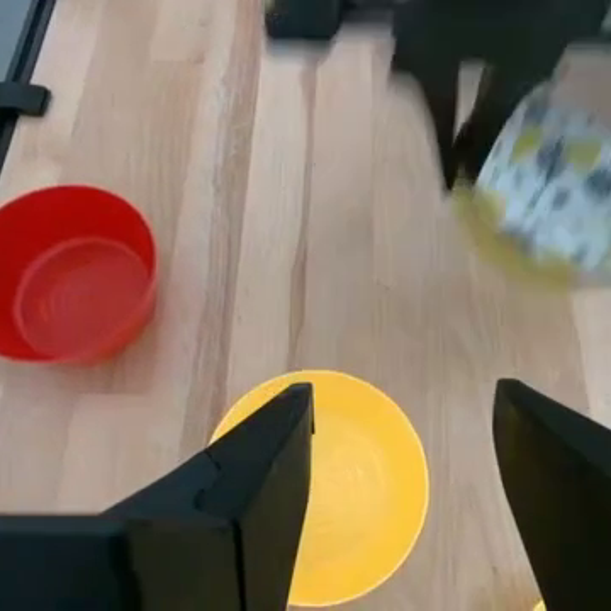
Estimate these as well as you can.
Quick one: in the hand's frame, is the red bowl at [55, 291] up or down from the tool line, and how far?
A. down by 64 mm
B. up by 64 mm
A. down by 64 mm
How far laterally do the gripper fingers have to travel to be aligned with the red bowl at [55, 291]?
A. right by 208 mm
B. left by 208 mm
B. left by 208 mm
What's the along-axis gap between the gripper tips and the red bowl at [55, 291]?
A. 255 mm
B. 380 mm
A. 255 mm
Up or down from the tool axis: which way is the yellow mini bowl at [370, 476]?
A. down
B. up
A. down
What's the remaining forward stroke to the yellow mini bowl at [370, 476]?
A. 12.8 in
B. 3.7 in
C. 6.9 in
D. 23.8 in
C. 6.9 in
